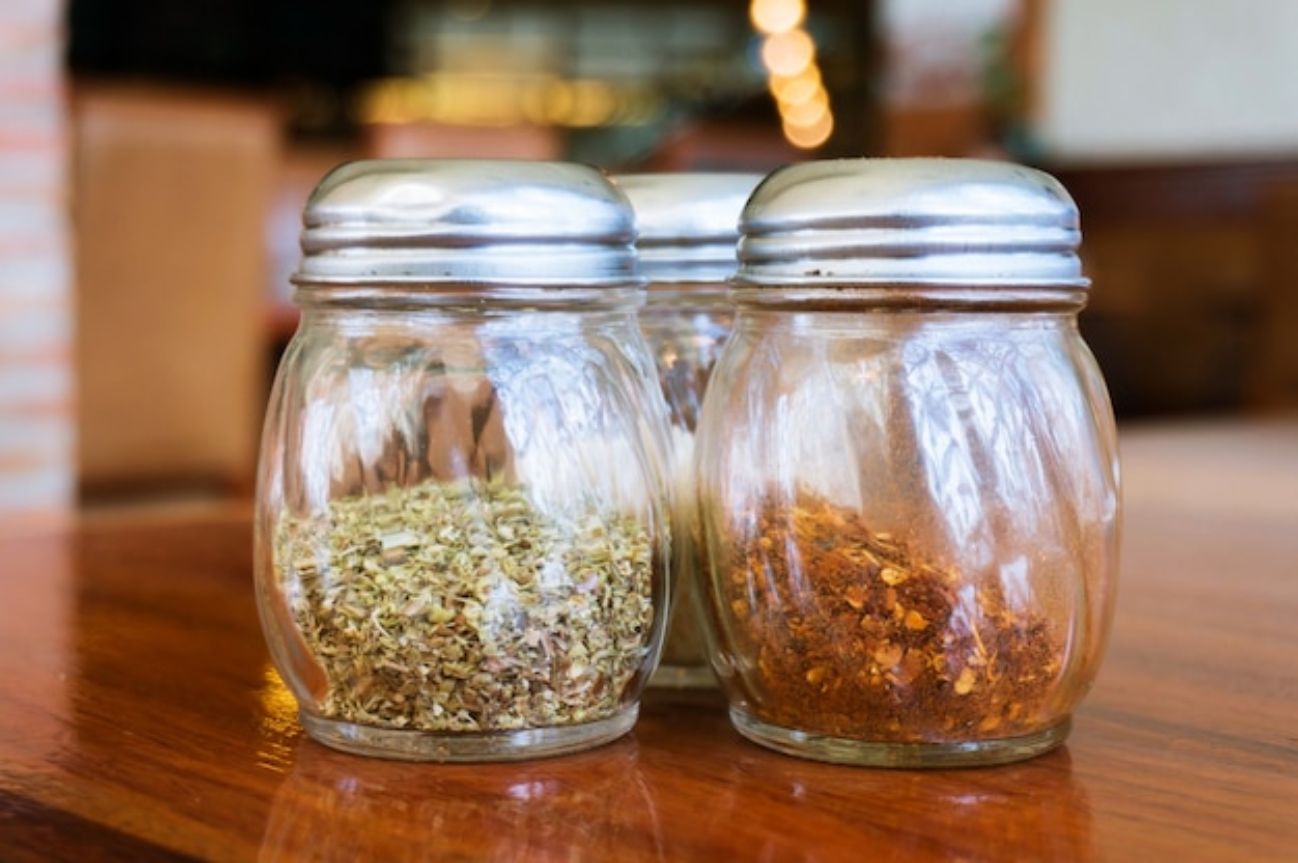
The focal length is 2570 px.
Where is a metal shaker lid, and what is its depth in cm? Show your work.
Position in the image: (911, 225)
Opposite edges: (741, 225), (1077, 225)
Size in pixels = 1077 - 741 = 336 px
True size ≈ 6.1 cm
Distance = focal length * true size / size in pixels = 2570 * 6.1 / 336 = 46.7 cm
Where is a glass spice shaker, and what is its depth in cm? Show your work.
Position in the image: (909, 467)
Opposite edges: (909, 160), (909, 766)
Size in pixels = 766 - 160 = 606 px
True size ≈ 11.2 cm
Distance = focal length * true size / size in pixels = 2570 * 11.2 / 606 = 47.5 cm
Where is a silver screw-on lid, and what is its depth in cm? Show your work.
Position in the image: (469, 223)
Opposite edges: (303, 223), (631, 227)
Size in pixels = sqrt((631 - 303)^2 + (227 - 223)^2) = 328 px
True size ≈ 6.1 cm
Distance = focal length * true size / size in pixels = 2570 * 6.1 / 328 = 47.8 cm
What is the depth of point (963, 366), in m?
0.478
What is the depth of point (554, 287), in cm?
47.9
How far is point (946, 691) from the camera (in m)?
0.467
